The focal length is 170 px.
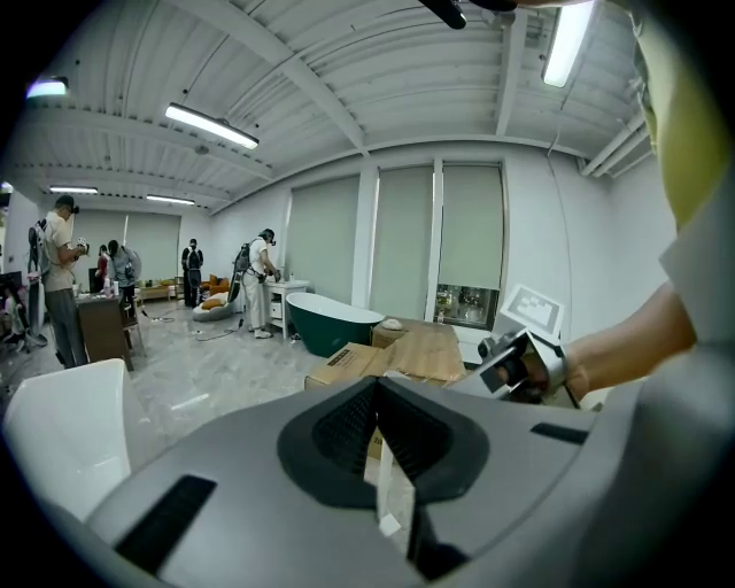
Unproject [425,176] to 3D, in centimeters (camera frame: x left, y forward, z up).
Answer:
(-72.4, 198.0, 153.1)

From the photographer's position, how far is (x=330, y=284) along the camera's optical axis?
8.748 ft

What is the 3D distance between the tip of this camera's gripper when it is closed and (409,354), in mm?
790

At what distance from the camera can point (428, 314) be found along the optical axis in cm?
204.1

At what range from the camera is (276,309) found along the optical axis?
7.643 feet

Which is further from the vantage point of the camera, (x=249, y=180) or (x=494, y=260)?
(x=249, y=180)

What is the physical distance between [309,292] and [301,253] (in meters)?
0.70

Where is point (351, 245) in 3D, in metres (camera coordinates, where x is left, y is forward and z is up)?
(0.268, 2.465, 0.687)

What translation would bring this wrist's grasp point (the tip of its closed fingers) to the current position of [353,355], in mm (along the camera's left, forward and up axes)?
(128, 1052, -387)

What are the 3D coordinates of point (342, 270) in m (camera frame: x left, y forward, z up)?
(0.412, 2.555, 0.327)

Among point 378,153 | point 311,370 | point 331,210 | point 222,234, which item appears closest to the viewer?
point 311,370

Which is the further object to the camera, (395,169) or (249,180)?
(249,180)

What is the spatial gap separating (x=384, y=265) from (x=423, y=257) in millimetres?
526

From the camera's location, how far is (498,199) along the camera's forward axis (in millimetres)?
1660

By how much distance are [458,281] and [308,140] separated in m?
2.83

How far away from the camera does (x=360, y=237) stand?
89.88 inches

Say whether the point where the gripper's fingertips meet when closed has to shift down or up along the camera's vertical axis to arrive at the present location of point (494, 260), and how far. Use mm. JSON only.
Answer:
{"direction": "up", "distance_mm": 430}

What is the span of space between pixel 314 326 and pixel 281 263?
177.2 cm

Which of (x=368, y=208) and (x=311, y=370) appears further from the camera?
(x=368, y=208)

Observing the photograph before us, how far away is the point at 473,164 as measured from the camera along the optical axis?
5.622ft

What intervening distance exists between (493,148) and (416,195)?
1171 mm

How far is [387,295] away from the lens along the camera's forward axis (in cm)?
232.1

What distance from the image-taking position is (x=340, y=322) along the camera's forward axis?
171.3 cm

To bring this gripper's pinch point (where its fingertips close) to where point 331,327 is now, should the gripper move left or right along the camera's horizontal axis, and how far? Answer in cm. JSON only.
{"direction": "left", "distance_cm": 41.4}

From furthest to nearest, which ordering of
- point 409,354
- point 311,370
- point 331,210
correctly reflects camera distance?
1. point 331,210
2. point 311,370
3. point 409,354

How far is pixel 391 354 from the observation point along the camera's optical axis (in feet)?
3.64

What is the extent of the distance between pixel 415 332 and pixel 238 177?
4.31 meters
